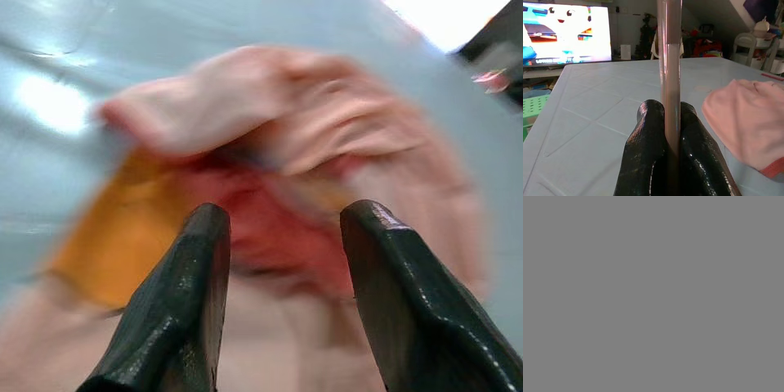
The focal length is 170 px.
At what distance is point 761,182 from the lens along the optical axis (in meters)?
0.205

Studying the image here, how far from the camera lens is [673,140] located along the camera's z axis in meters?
0.065

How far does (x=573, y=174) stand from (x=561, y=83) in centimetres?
35.3

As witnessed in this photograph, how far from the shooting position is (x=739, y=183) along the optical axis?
20.0 centimetres

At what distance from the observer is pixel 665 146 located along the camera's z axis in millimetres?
61

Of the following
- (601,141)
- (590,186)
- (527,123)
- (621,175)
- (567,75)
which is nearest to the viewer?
(621,175)

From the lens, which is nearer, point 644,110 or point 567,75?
point 644,110

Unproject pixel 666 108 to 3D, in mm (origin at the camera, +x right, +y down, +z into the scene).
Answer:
(4, 4, 68)

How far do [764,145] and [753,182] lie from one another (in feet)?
0.156

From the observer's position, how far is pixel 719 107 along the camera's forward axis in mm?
299

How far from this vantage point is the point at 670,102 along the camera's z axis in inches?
2.67

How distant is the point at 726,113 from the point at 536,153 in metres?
0.288

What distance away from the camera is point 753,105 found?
9.53 inches

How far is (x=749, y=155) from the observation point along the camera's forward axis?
0.218 meters

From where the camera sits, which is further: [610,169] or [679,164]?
[610,169]

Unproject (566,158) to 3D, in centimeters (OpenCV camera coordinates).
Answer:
(-11.8, 8.0, 21.8)

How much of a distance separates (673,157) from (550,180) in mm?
192

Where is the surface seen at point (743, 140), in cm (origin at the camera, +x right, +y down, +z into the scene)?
(12.2, 5.9, 23.0)

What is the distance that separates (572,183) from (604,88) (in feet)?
0.935

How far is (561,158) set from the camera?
21.9 centimetres

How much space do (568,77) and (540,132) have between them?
0.301m

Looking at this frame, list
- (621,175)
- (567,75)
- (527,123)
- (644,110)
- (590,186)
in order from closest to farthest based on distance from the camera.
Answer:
(621,175)
(644,110)
(590,186)
(567,75)
(527,123)
